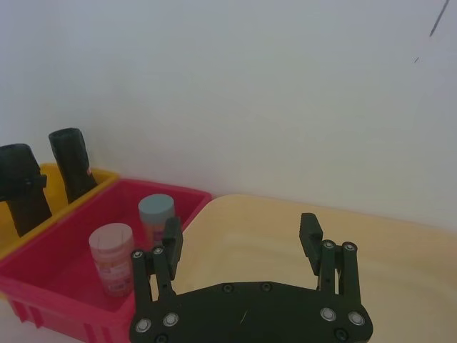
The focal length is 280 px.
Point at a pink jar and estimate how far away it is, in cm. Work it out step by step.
Pixel: (111, 241)
Edges: (108, 224), (120, 295)
Size in the image = sqrt((120 - 108)^2 + (295 - 224)^2) = 72 px
Physical size: about 9.0 cm
Depth = focal length * physical size / size in the image = 280 * 9.0 / 72 = 35.0 cm
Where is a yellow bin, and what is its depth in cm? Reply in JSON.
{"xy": [54, 191], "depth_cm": 51.2}
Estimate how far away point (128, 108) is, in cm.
45.4
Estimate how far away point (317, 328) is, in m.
0.099
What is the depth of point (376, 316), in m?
0.327
